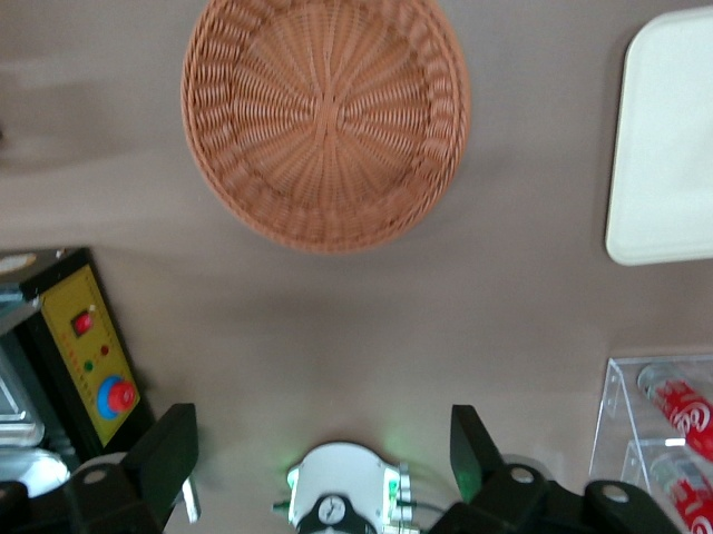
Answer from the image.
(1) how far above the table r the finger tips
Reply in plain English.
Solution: The drop is 15.2 inches.
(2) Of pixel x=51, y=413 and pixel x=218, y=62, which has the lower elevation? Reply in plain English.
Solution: It's pixel x=218, y=62.
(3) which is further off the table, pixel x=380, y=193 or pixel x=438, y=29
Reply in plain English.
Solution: Pixel x=438, y=29 is higher.
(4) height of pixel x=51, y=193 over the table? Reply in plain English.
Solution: It's 0.0 inches up.
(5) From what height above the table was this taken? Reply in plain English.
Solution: It's 20.1 inches up.
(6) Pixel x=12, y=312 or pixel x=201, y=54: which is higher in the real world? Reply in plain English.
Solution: It's pixel x=12, y=312.
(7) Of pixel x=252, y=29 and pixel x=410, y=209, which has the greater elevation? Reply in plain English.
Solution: It's pixel x=410, y=209.
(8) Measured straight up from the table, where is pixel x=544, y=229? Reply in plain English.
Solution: Its height is 0.0 inches.
